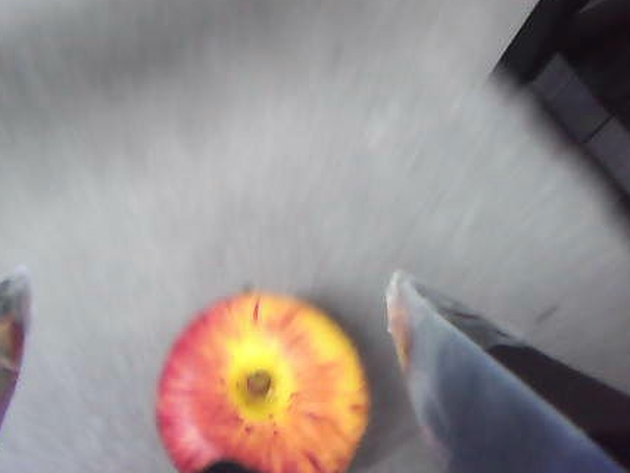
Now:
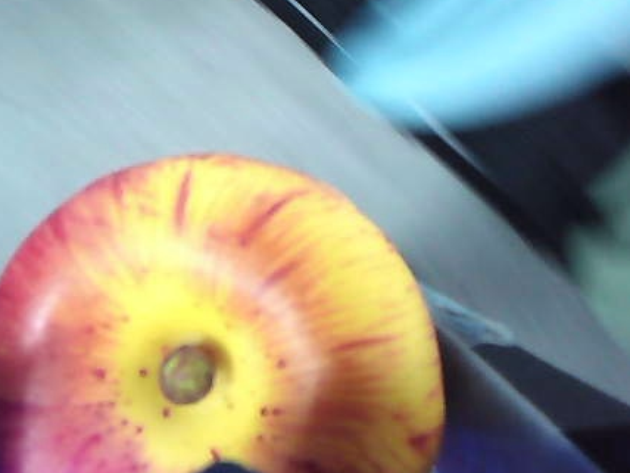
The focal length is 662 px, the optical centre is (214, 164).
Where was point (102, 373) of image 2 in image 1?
moved
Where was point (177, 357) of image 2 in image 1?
moved
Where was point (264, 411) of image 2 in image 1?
moved
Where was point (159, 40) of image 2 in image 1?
[465, 257]
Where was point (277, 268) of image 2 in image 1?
moved
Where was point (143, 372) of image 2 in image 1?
moved
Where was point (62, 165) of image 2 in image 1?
hidden
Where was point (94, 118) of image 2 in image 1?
hidden
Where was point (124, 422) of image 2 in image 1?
moved
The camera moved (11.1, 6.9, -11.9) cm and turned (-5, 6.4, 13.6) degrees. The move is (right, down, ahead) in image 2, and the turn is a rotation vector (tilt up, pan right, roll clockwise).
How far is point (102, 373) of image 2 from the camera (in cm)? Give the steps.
Match in image 1: it moved, so can't triangulate
Depth by eye ≈ 8.1 cm
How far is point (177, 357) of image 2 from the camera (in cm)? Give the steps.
Match in image 1: it moved, so can't triangulate
Depth by eye ≈ 8.2 cm
